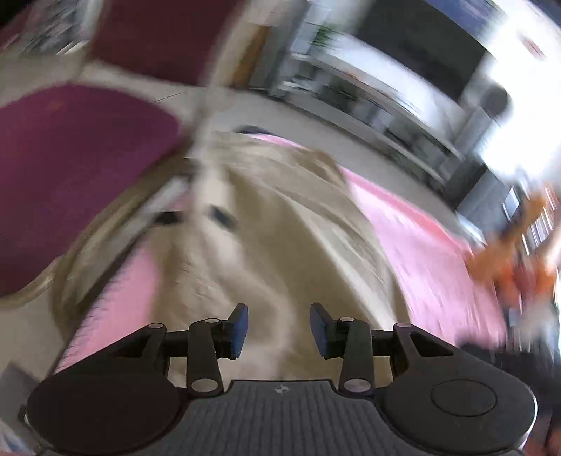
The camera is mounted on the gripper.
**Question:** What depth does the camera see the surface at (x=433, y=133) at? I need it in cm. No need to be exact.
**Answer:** Close to 182 centimeters.

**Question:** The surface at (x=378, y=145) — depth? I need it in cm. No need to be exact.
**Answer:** It's about 214 centimeters away.

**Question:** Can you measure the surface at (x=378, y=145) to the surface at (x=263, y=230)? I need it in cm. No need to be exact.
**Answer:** Roughly 226 centimeters in a straight line.

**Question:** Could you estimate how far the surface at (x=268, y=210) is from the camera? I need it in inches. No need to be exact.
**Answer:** Looks like 11 inches.

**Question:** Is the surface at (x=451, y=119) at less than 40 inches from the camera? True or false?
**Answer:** false

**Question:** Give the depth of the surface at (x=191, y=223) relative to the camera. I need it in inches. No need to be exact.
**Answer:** Its depth is about 9 inches.

